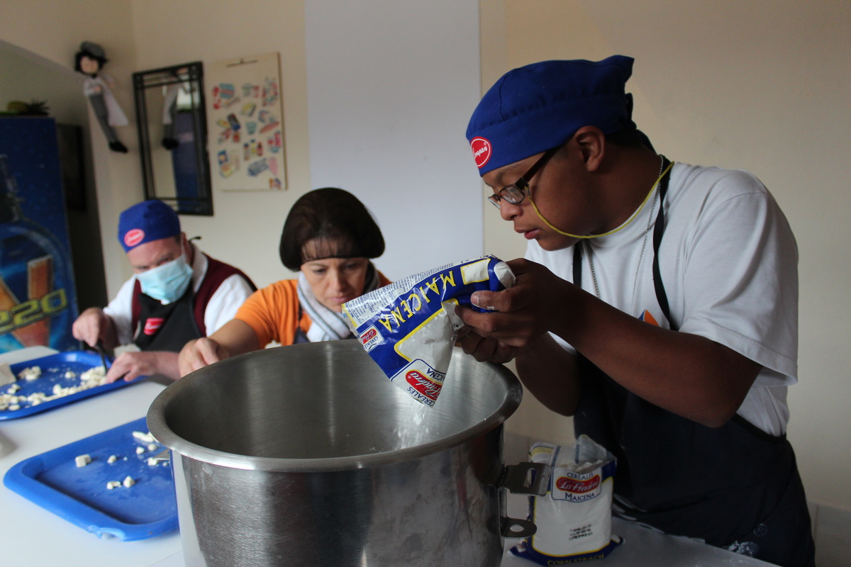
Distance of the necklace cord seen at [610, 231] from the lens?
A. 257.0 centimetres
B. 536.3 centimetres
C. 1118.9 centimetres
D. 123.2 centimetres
D.
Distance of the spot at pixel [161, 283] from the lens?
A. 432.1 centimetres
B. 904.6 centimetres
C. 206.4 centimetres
C.
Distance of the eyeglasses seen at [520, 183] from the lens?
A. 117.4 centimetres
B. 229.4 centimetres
A.
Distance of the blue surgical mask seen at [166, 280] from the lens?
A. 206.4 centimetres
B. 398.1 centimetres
A.
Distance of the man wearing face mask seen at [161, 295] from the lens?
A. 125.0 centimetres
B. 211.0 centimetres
B.
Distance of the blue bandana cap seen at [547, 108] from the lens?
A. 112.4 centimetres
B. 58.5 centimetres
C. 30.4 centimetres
A.
